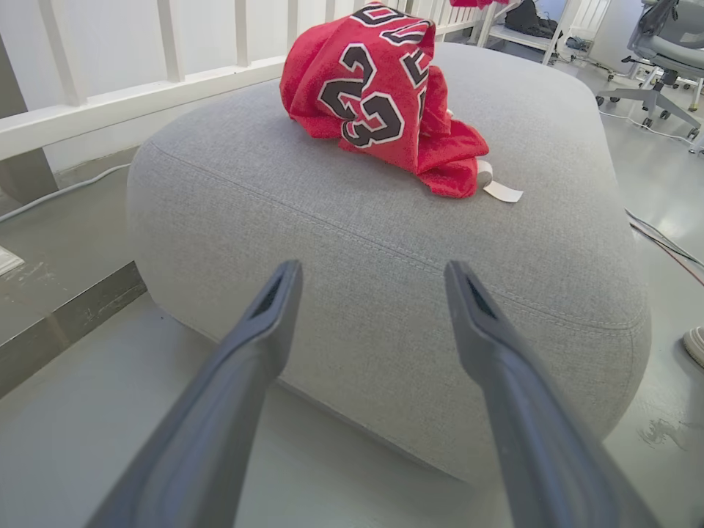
Query: How far away does pixel (335, 71) sit from the point where this was shot? Answer in millimeters. Roughly is fine.
Result: Roughly 271 mm.
Query: How much more remote from the camera is pixel (59, 70) than the red jersey at (369, 95)? Answer in millimeters. Roughly is fine.
Result: Roughly 230 mm.
Query: How far is pixel (701, 188) from me, looking through this camera? Answer in millimeters. Roughly is fine.
Result: Roughly 1458 mm.
Query: Which of these is closer to the viewer: pixel (642, 245) or pixel (143, 59)?
Result: Pixel (143, 59).
